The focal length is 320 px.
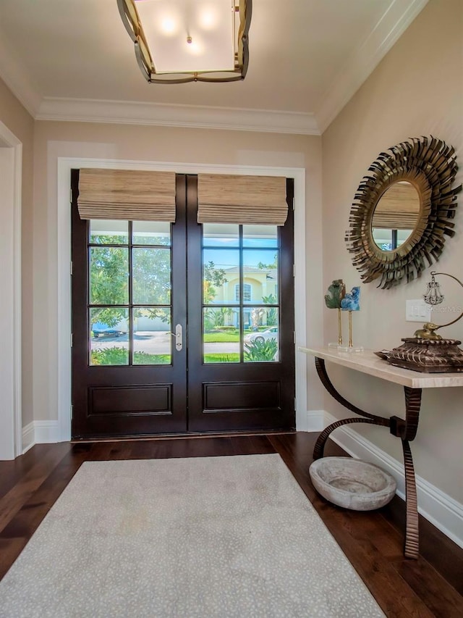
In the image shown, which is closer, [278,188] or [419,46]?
[419,46]

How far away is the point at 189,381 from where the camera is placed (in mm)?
2859

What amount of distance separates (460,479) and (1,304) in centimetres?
307

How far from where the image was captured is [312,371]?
9.69 ft

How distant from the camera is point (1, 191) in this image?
2.41 meters

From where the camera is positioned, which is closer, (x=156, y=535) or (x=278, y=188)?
(x=156, y=535)

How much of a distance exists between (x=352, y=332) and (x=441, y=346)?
110cm

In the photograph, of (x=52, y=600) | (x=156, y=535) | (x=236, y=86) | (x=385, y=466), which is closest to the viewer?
(x=52, y=600)

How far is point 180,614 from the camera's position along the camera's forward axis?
3.76 feet

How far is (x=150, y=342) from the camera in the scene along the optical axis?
9.31 feet

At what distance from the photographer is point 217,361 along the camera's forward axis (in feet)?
9.52

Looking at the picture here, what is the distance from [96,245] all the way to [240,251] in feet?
4.15

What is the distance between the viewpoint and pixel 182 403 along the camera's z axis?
2.85 meters

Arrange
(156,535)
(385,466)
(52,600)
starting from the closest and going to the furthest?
(52,600) → (156,535) → (385,466)

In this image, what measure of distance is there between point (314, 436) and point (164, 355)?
4.93 feet

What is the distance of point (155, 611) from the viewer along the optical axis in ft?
3.79

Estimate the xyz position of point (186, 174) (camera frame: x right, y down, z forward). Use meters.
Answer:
(-0.41, -1.20, 2.87)

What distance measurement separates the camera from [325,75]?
7.93 ft

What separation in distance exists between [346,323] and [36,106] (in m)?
3.11

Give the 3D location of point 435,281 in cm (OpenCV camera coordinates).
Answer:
(102, -14, 160)

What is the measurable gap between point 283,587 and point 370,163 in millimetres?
2434

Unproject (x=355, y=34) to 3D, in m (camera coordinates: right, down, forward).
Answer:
(0.80, -1.76, 2.05)
